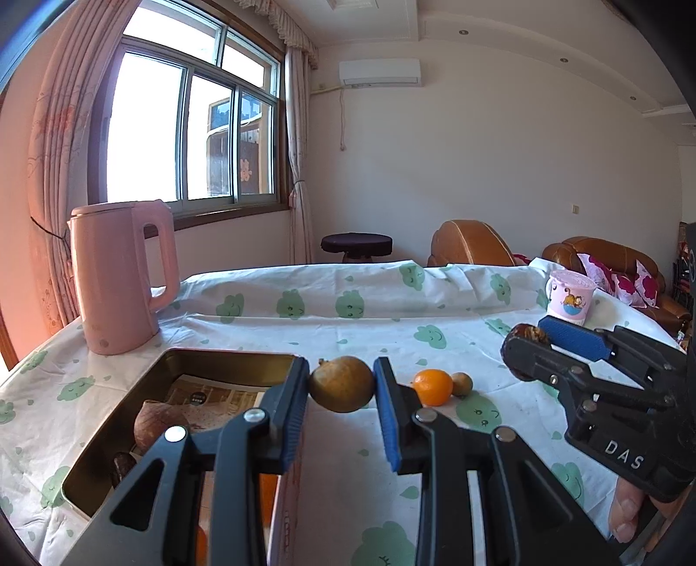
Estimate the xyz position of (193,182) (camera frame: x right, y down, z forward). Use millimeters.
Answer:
(-877, -692, 1307)

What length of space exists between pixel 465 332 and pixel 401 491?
0.871 ft

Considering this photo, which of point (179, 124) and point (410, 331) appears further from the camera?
point (179, 124)

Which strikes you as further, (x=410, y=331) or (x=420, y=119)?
(x=420, y=119)

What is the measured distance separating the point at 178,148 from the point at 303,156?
1257 mm

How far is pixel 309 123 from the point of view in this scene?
2.19m

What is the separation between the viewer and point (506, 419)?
0.644 feet

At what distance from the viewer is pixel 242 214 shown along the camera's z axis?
1.67 metres

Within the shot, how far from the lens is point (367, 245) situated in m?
2.04

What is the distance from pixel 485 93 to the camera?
5.678 feet

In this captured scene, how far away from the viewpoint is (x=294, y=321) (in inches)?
15.08

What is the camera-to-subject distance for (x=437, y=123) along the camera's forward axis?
1.99m

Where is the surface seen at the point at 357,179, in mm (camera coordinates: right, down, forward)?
(164, -1131, 2364)

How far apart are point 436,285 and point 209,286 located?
1.248 ft

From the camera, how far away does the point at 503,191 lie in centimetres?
205.7

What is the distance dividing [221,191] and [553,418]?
1936mm

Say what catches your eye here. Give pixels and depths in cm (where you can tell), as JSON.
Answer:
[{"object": "tablecloth", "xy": [304, 321], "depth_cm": 38.3}, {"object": "brownish fruit", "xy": [158, 426], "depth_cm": 14.0}, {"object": "round brown-yellow fruit", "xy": [341, 389], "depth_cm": 10.3}, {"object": "small olive-coloured fruit", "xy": [462, 384], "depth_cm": 23.0}, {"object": "open tin box", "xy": [131, 417]}, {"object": "pink kettle", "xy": [120, 278], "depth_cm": 27.7}]

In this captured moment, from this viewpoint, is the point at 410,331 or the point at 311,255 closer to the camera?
the point at 410,331
